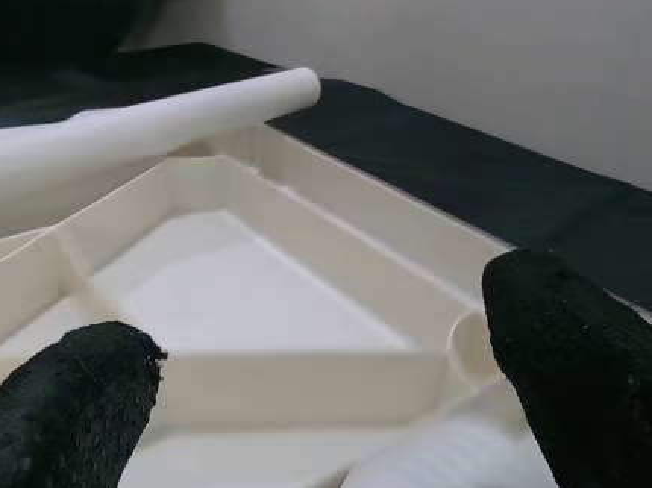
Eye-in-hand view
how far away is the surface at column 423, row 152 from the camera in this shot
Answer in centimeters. About 49 centimeters
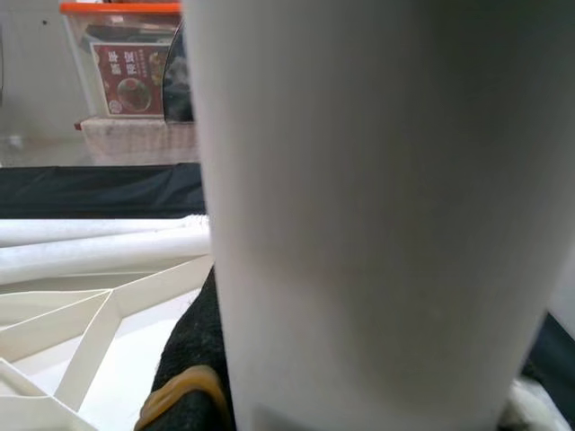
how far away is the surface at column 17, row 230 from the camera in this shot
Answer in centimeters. About 42 centimeters
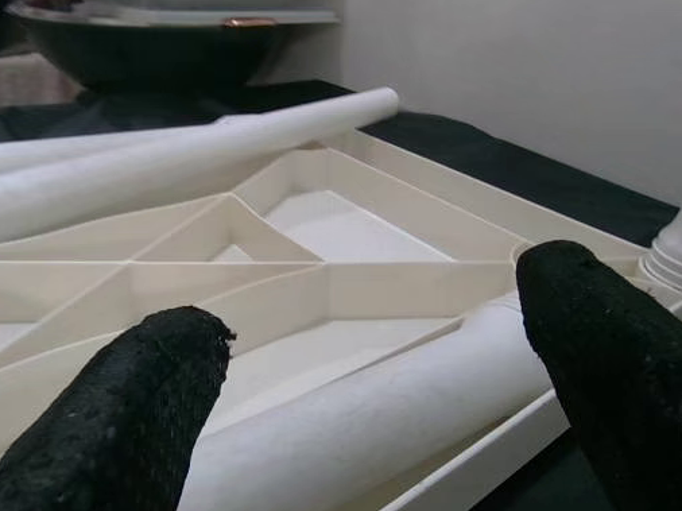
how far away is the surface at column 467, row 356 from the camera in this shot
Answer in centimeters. About 21 centimeters
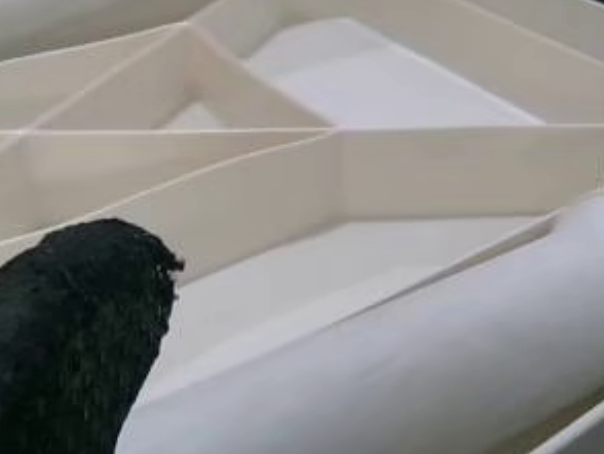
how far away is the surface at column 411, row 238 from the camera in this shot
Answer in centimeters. About 27 centimeters
